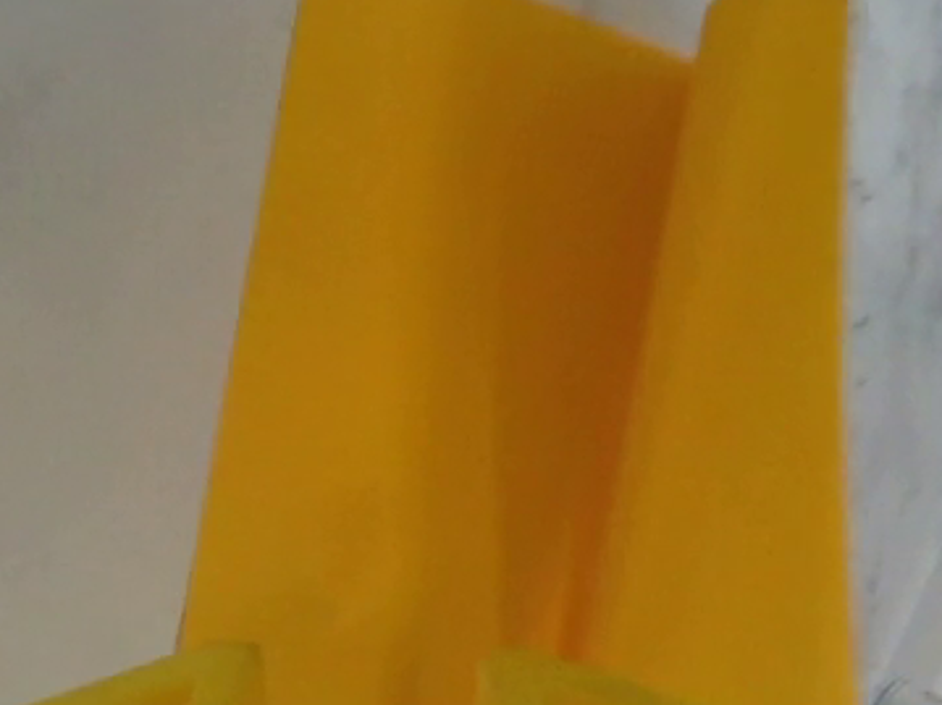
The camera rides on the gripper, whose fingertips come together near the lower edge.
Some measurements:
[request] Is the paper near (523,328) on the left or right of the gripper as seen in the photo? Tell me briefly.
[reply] Right, I think.
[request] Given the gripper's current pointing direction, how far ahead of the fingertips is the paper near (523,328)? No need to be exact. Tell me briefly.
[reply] 7 centimetres from the fingertips.
